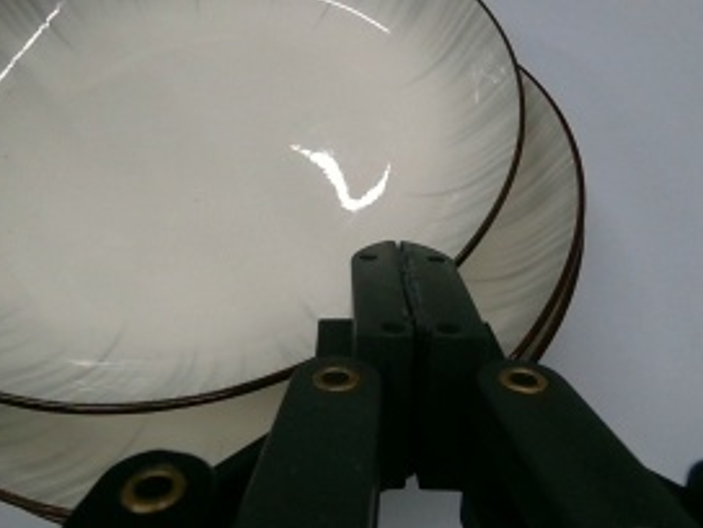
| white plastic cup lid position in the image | no white plastic cup lid in this image |
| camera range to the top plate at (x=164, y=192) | 19 cm |
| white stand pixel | not in frame |
